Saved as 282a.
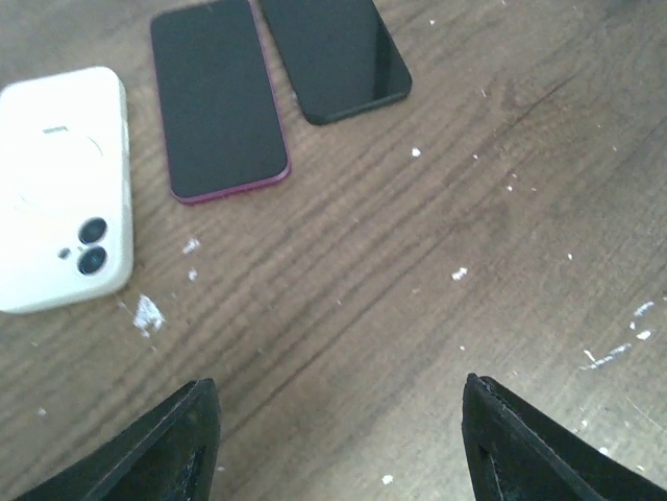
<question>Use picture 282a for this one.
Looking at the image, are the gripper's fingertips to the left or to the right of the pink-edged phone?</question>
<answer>right</answer>
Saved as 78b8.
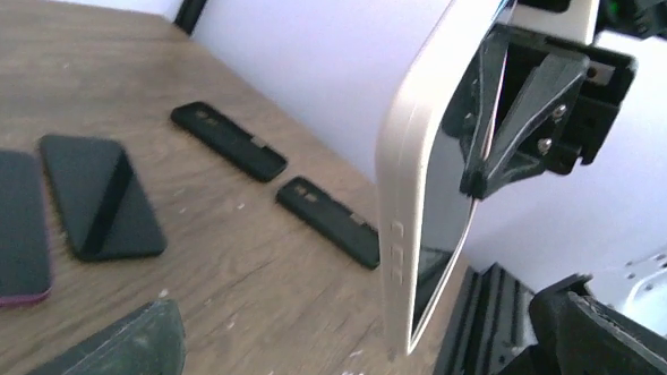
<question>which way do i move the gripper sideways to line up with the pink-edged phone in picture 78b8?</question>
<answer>left</answer>
